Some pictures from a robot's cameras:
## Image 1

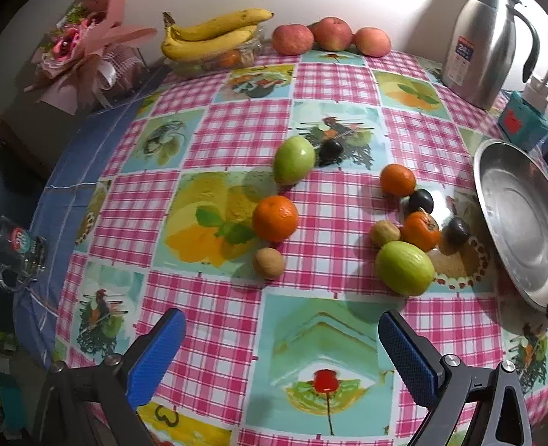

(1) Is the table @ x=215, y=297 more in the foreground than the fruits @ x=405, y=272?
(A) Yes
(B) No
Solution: (B) No
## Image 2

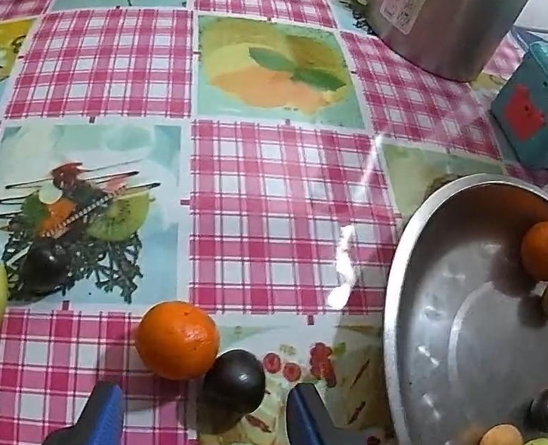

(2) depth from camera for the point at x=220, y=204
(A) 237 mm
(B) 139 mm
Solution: (A) 237 mm
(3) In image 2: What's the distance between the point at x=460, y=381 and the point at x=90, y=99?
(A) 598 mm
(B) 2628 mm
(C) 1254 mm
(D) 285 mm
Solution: (D) 285 mm
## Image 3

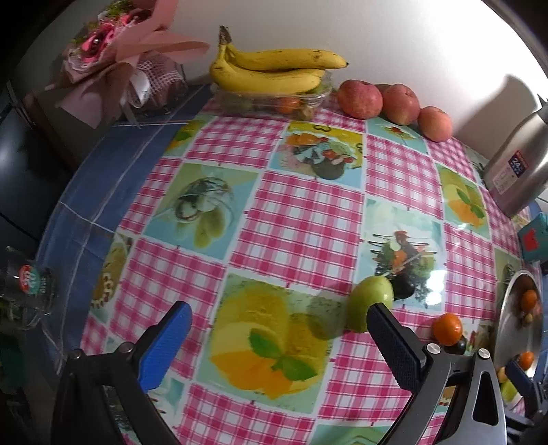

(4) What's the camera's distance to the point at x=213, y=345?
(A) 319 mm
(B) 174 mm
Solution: (B) 174 mm
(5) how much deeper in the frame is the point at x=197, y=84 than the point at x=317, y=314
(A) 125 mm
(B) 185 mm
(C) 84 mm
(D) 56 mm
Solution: (B) 185 mm
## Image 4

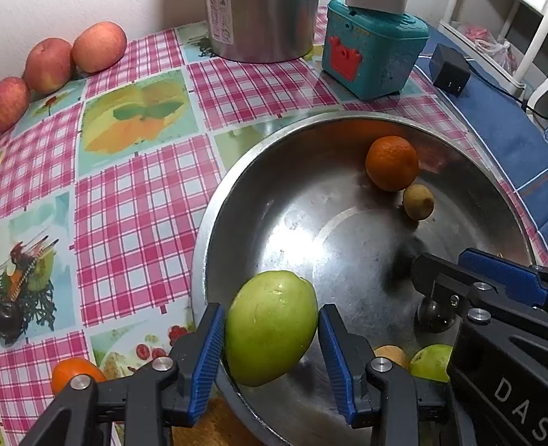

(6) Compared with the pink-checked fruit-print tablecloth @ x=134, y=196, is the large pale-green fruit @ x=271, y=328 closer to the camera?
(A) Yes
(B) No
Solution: (A) Yes
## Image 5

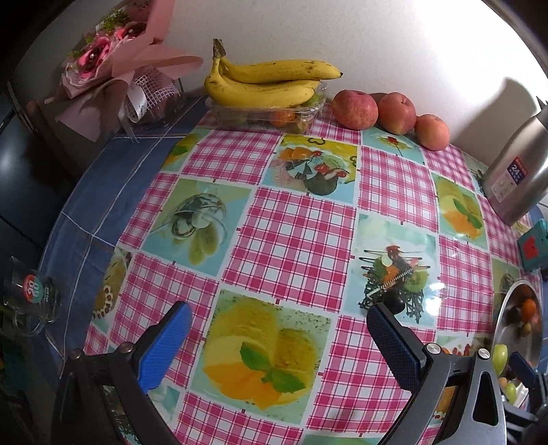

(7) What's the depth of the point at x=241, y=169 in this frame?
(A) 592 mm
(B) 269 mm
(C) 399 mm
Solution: (B) 269 mm
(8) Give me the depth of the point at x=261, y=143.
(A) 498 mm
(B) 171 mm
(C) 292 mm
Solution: (C) 292 mm
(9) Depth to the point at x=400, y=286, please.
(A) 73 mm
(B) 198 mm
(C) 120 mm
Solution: (B) 198 mm
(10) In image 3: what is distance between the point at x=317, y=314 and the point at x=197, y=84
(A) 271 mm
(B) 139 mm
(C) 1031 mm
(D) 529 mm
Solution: (D) 529 mm
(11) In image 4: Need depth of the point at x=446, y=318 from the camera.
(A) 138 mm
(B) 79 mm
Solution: (A) 138 mm
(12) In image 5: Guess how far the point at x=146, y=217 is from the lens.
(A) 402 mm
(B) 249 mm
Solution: (B) 249 mm
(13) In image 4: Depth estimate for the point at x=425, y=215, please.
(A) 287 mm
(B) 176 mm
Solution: (B) 176 mm
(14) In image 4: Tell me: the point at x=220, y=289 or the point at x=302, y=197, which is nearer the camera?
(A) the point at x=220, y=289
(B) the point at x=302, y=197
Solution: (A) the point at x=220, y=289
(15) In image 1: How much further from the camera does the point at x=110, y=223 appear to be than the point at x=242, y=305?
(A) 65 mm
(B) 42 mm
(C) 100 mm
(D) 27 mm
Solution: (A) 65 mm
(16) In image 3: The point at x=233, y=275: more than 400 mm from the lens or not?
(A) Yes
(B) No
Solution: (B) No
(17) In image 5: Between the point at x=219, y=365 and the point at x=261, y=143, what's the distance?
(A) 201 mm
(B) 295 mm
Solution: (B) 295 mm
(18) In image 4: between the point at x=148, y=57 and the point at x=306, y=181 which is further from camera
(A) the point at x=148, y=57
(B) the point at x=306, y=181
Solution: (A) the point at x=148, y=57
